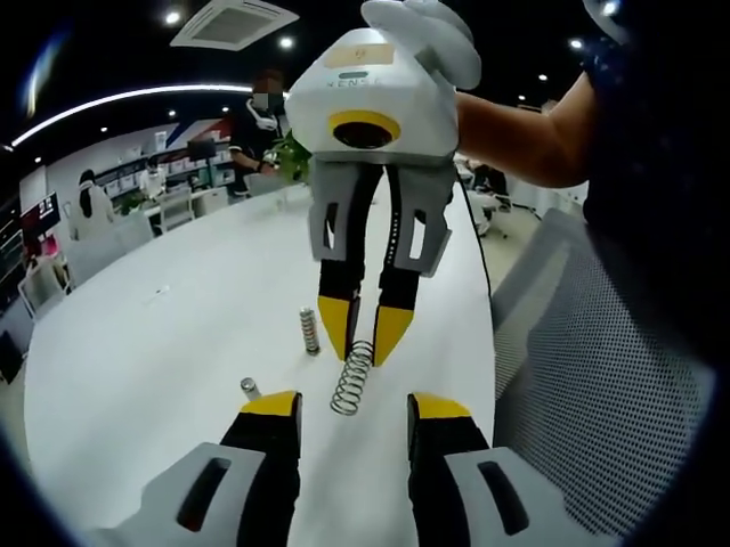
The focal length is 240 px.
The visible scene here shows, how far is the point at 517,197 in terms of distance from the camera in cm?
410.7

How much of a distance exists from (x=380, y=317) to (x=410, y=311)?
0.057 ft

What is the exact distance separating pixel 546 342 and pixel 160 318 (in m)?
0.544

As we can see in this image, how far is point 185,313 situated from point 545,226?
54.6 cm

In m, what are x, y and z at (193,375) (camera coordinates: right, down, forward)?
(-0.192, 0.107, 0.211)

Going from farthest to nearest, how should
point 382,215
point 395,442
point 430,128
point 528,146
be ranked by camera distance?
point 382,215, point 528,146, point 395,442, point 430,128

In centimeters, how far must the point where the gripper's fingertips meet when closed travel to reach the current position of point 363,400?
9.9

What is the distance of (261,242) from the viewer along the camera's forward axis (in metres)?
0.573

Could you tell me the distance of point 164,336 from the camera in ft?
0.859

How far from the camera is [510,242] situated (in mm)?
2839

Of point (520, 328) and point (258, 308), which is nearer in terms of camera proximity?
point (520, 328)

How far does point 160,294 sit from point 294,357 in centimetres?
35.9

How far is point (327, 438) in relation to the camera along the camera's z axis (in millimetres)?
168

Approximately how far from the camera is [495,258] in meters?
2.415

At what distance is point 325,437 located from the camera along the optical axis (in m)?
0.168

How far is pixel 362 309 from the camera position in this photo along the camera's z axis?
323mm

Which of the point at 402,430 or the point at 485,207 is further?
the point at 485,207

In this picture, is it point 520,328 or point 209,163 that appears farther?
point 209,163

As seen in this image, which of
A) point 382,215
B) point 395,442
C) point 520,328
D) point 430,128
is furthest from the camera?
point 382,215

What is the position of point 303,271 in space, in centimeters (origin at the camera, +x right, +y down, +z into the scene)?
(-10.2, -1.8, 41.9)

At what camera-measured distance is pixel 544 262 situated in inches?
9.62

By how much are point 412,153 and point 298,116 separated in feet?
0.187

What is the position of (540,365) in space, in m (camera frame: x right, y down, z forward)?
(0.185, 0.087, 0.188)

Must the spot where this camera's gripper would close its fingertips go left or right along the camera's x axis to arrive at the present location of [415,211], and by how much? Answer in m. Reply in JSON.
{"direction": "right", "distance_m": 0.026}

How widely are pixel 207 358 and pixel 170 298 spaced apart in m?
0.219

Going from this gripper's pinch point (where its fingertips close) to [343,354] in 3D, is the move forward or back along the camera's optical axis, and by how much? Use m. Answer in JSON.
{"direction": "forward", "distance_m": 0.036}

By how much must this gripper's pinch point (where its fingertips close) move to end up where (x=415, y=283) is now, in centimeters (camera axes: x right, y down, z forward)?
(2.6, -5.8, 1.6)
